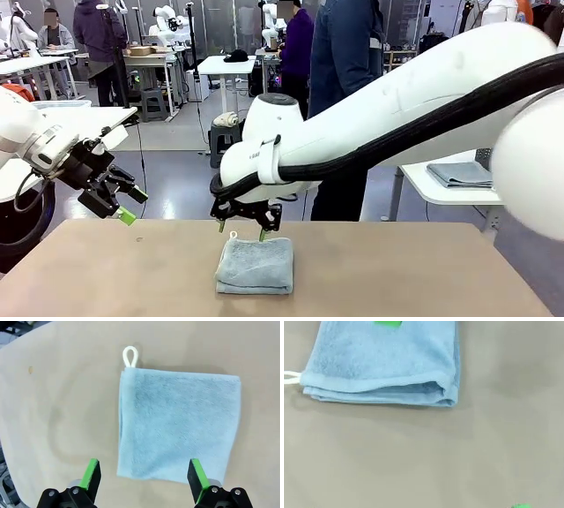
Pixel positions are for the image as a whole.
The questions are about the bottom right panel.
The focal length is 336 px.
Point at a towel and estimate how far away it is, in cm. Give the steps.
Pixel: (380, 345)
Opposite edges: (316, 339), (459, 345)
Size in the image = sqrt((459 - 316)^2 + (345 - 339)^2) = 143 px
Physical size: about 17.7 cm
Distance from the camera = focal length * physical size / size in the image = 336 * 17.7 / 143 = 41.6 cm
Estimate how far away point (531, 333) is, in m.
0.423
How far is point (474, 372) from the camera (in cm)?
39.4
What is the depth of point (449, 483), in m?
0.341
